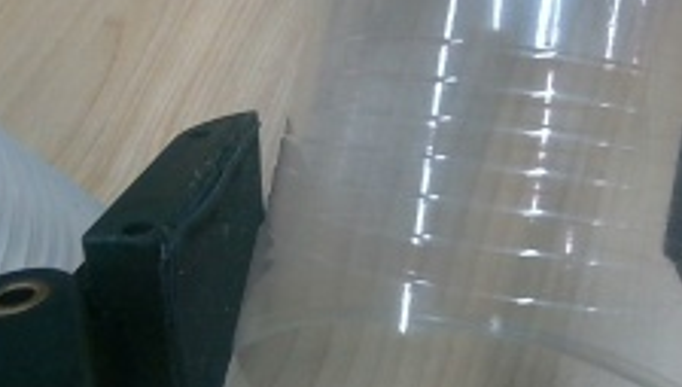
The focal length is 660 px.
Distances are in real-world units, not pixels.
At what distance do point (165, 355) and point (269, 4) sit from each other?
0.166 metres

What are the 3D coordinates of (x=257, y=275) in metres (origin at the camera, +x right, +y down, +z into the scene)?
(-0.011, 0.011, 0.095)

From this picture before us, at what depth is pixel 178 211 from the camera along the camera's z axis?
0.076 meters

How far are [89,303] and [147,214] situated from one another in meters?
0.011

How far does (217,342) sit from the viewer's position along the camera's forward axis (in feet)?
0.283

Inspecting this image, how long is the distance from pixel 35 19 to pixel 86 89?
1.65 inches

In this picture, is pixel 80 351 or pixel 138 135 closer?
pixel 80 351

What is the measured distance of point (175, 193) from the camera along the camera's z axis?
0.263ft

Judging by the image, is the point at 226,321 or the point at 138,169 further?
the point at 138,169

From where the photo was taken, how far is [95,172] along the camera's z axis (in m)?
0.207

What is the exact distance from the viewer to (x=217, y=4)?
0.738 ft

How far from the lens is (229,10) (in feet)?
0.732

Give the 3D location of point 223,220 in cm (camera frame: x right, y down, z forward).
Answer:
(-1.5, 0.3, 8.7)

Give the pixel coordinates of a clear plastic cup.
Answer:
(525, 80)

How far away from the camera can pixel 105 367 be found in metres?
0.071

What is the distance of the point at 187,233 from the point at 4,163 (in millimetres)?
66

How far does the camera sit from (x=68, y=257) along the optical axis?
135 mm
